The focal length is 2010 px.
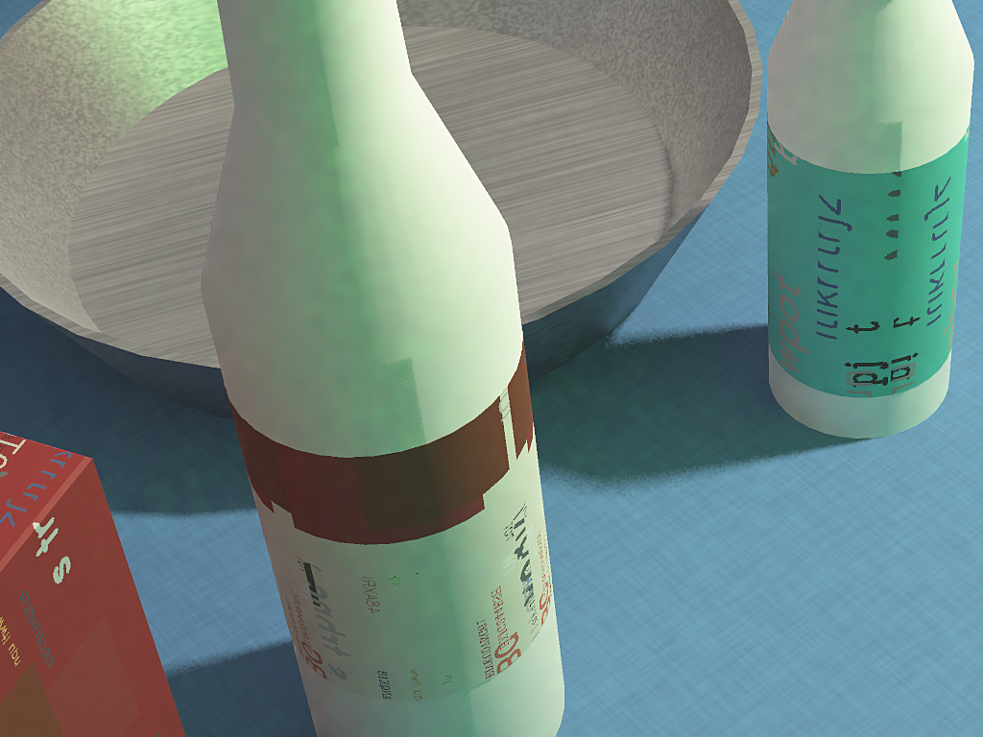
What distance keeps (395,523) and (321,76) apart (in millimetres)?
96

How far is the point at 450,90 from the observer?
65.3cm

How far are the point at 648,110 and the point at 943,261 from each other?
161mm

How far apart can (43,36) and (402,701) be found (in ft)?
0.978

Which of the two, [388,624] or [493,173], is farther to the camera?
[493,173]

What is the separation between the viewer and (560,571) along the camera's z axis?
505mm

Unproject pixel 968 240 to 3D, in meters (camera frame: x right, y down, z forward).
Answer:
(0.138, -0.037, 0.581)

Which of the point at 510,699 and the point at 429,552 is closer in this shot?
the point at 429,552

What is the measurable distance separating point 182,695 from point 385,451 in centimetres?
13.8

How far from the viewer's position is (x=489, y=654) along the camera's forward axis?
42.6cm

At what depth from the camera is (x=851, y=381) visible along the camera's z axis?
1.687 feet

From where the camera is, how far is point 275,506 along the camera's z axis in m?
0.401

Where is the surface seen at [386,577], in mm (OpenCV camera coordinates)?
(-21, 42, 402)

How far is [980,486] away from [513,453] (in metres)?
0.165

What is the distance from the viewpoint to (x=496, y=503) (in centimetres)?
40.2

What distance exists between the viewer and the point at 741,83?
58.0 cm

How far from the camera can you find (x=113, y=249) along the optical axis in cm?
61.0

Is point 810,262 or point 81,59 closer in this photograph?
point 810,262

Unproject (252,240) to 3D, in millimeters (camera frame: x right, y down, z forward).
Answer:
(-43, -23, 359)

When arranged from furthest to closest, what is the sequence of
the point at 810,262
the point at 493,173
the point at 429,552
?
the point at 493,173 > the point at 810,262 > the point at 429,552

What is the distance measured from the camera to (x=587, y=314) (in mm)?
527

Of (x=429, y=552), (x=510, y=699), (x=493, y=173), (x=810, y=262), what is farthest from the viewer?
(x=493, y=173)

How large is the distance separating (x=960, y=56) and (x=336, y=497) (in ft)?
0.604
